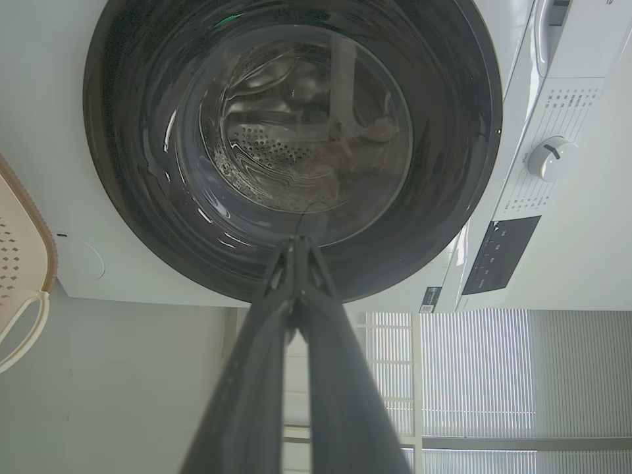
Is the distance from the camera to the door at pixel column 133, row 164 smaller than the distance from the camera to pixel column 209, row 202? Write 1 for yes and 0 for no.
1
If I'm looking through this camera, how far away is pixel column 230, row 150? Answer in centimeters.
48 cm
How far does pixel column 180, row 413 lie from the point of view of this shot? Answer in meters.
1.22 m
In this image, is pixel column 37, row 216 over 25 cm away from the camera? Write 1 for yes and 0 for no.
1
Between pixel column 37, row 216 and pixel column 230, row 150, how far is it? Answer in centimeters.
27 cm
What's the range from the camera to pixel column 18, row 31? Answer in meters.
0.34 m
